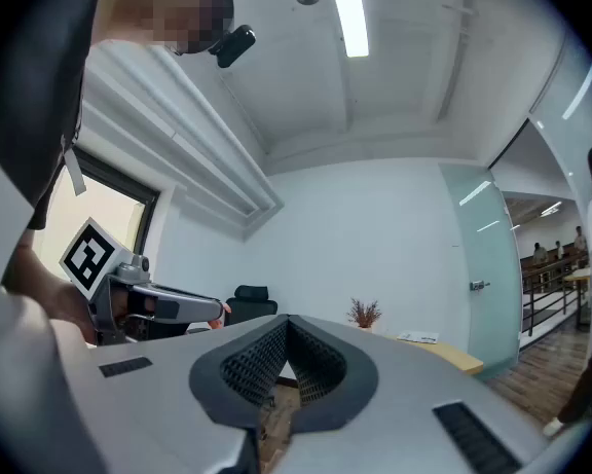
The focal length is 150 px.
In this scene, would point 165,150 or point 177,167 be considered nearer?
point 165,150

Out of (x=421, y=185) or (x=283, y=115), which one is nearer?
(x=421, y=185)

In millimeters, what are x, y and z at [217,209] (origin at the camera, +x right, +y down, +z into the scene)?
(-814, -293, 1492)

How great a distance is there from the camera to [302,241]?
162.3 centimetres

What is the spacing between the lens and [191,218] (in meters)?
1.195

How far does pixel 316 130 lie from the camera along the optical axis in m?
2.169

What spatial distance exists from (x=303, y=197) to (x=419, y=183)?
1323mm

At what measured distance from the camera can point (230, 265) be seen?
5.318 feet

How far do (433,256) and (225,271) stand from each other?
2083 millimetres

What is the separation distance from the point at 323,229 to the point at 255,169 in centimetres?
87.6

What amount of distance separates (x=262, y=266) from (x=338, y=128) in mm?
2187

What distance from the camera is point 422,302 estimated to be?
109.6 centimetres

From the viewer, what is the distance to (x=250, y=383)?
0.195 ft

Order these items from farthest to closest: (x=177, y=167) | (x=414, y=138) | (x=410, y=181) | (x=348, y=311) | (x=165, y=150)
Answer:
(x=414, y=138) → (x=410, y=181) → (x=348, y=311) → (x=177, y=167) → (x=165, y=150)

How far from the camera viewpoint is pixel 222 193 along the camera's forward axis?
1.551 m

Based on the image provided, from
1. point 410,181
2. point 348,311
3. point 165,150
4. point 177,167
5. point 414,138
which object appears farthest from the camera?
point 414,138

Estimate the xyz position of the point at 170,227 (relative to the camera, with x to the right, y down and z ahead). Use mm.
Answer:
(-906, -73, 930)

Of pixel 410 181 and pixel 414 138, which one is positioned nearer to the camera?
pixel 410 181

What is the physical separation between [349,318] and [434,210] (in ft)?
4.502

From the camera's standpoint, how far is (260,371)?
0.067m

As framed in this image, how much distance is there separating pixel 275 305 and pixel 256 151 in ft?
6.939

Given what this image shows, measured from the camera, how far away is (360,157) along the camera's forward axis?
1849mm

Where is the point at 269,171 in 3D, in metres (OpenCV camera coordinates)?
(-0.393, -0.998, 2.229)
